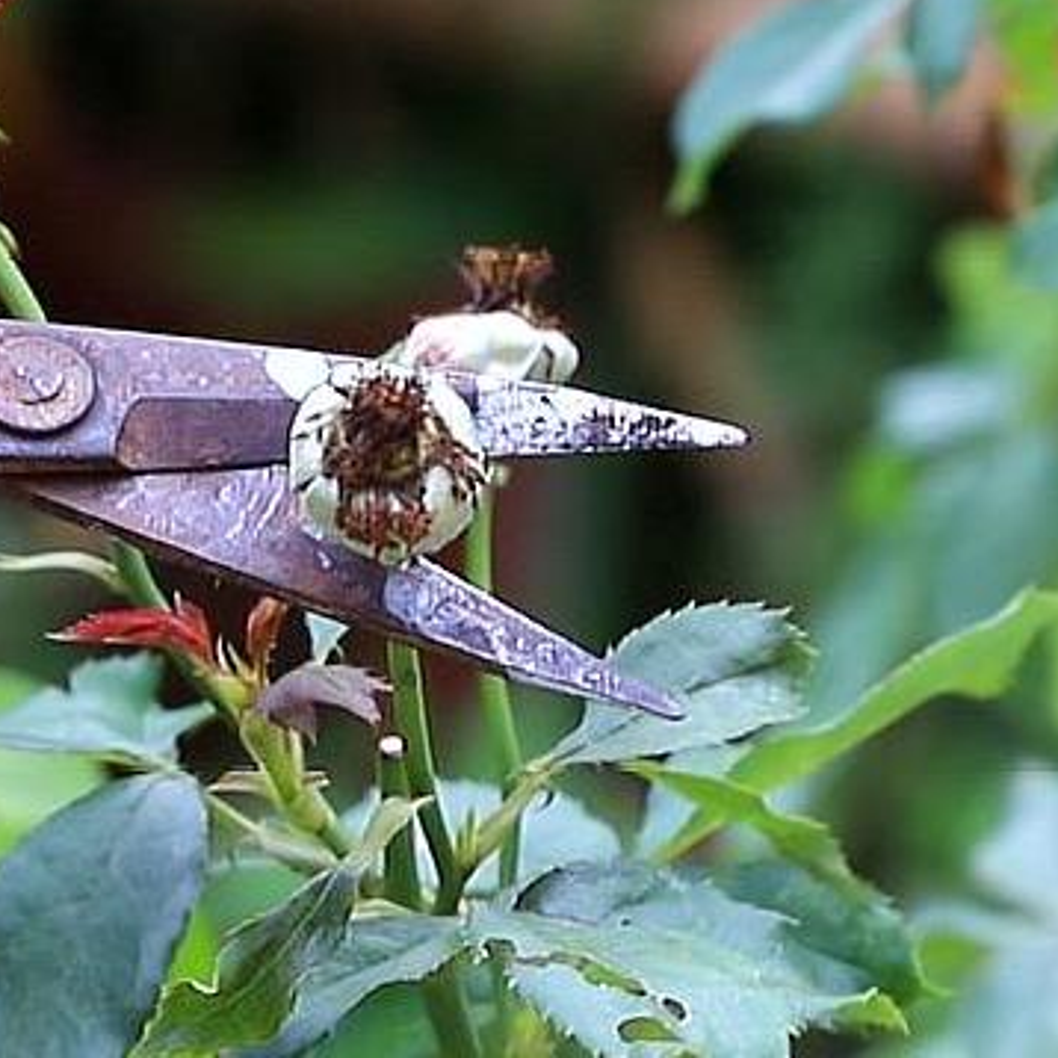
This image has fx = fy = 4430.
the seed pod seen at (385, 462), width
roughly 2.0 centimeters
At what distance from the camera does the seed pod seen at (385, 462) appear?
roughly 43.8 centimeters
